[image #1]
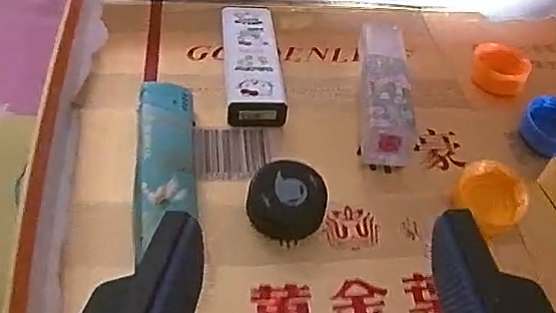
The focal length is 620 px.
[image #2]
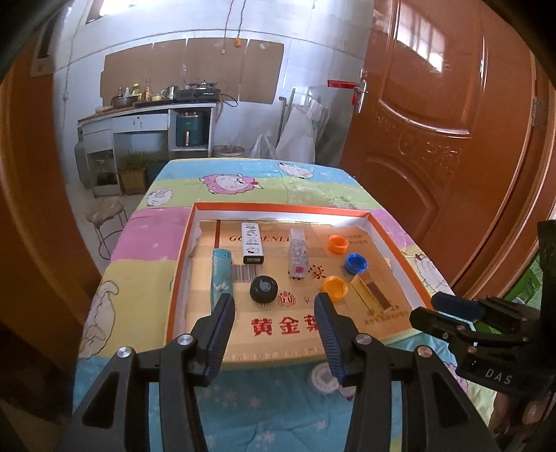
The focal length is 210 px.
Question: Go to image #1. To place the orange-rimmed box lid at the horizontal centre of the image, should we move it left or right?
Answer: right

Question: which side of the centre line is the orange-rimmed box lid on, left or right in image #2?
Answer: left

